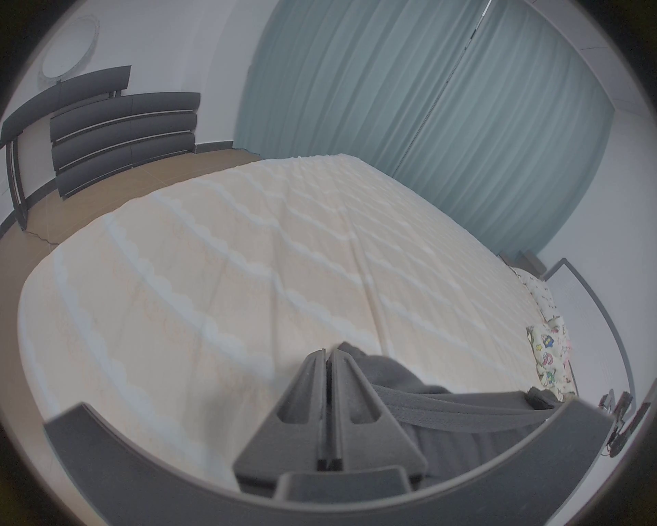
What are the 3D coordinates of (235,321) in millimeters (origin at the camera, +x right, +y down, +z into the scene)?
(-77, 49, 134)

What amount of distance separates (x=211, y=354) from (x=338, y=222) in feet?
0.92

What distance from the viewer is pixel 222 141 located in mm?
1458

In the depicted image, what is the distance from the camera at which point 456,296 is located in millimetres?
308

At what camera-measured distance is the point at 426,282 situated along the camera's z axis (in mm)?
295

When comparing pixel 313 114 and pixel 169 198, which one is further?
pixel 313 114

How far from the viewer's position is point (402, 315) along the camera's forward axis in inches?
8.52

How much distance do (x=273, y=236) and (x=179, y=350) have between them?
16.1 cm

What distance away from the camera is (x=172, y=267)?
13.7cm

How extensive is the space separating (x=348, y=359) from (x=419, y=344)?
16.2 centimetres

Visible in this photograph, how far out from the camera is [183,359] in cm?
9.5

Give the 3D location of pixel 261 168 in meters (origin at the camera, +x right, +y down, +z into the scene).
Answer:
(-0.146, -0.207, 0.349)

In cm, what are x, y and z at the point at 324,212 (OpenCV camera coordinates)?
(-0.6, -9.6, 33.5)

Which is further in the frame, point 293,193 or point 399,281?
point 293,193

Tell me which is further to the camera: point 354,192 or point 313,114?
point 313,114

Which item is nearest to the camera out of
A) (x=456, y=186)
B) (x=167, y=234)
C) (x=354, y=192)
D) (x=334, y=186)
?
(x=167, y=234)

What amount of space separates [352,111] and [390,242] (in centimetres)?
140.1

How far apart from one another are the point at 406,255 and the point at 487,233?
1603 mm

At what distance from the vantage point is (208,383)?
0.307ft

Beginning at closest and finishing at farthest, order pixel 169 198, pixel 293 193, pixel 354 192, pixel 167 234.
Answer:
pixel 167 234 → pixel 169 198 → pixel 293 193 → pixel 354 192

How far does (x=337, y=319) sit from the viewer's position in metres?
0.18

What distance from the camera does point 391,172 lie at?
1.31m

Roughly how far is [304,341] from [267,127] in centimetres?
195.4
